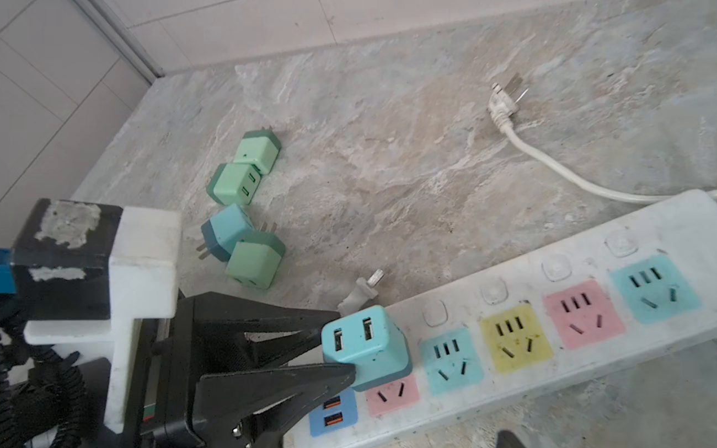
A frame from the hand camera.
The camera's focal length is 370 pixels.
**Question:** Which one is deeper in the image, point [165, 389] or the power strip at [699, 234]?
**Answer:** Measured from the camera, the farther of the power strip at [699, 234] and point [165, 389] is the power strip at [699, 234].

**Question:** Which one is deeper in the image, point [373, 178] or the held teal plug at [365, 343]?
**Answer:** Measured from the camera, the farther of the held teal plug at [365, 343] and point [373, 178] is point [373, 178].

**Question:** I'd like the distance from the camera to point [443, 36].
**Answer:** Point [443, 36] has a depth from the camera of 48.2 cm.

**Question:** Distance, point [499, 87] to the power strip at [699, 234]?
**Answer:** Point [499, 87] and the power strip at [699, 234] are 19.9 cm apart.

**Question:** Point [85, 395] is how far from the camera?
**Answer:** The distance between the lens and point [85, 395] is 17.8 cm.

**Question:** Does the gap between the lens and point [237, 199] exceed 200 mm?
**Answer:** yes

